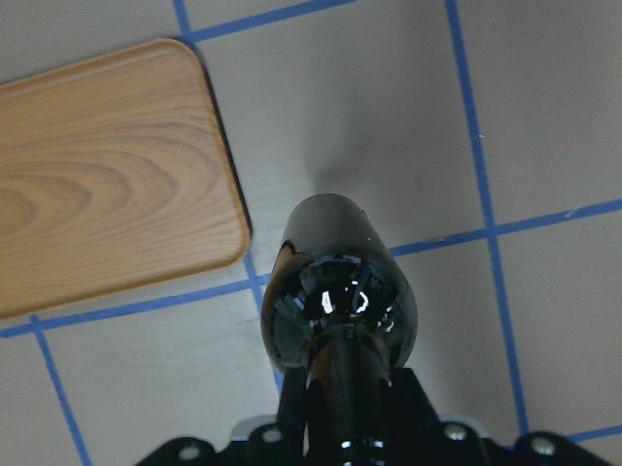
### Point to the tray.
(x=98, y=185)

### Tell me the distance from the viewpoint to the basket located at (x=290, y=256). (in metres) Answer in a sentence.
I can't see the basket here.

